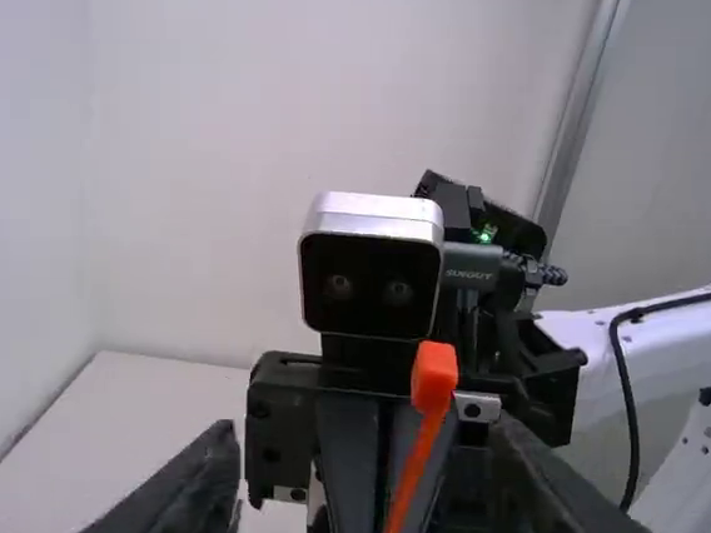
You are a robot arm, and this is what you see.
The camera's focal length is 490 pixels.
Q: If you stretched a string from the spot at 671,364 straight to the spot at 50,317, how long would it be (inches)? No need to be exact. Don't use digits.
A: Thirty-three inches.
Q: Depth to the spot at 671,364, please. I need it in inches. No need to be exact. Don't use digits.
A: Twelve inches.
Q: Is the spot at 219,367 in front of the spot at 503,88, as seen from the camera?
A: No.
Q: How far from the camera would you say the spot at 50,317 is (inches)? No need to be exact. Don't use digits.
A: Thirty-one inches.
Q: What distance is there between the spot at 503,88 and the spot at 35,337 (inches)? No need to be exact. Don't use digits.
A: Thirty-three inches.
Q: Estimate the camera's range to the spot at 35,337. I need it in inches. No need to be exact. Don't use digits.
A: Thirty inches.
